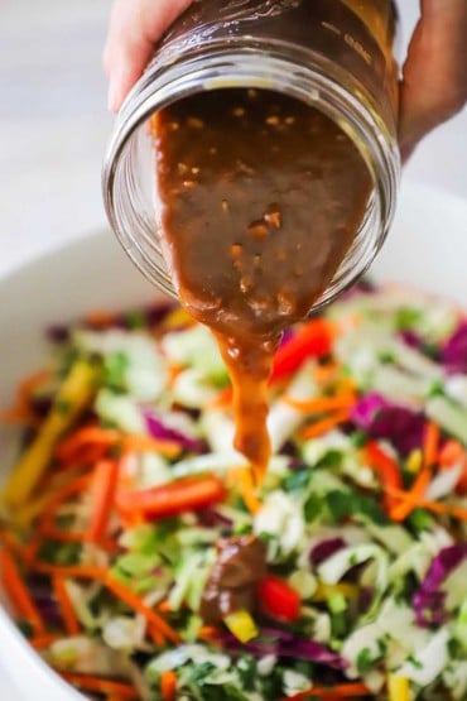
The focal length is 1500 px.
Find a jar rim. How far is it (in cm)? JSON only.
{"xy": [277, 80], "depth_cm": 37.6}
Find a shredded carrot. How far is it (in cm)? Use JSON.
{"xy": [101, 499], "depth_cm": 52.0}
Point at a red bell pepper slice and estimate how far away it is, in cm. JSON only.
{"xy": [172, 498], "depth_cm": 51.0}
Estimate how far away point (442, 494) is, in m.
0.507
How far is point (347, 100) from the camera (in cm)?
38.2
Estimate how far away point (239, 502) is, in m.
0.513
